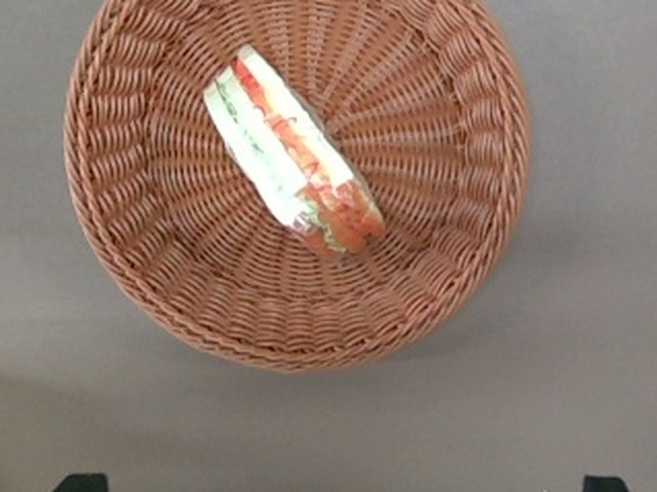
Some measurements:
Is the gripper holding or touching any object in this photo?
No, the gripper does not appear to be holding or touching anything.
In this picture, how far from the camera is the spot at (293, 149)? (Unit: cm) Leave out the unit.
46.3
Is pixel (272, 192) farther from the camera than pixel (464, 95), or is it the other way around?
pixel (464, 95)
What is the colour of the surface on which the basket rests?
The surface beneath the basket is grey.
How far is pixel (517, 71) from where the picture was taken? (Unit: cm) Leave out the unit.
49.0
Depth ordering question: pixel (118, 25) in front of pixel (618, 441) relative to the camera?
yes
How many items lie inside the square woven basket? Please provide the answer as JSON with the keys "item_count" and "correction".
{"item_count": 1, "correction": "The woven basket is round, not square."}
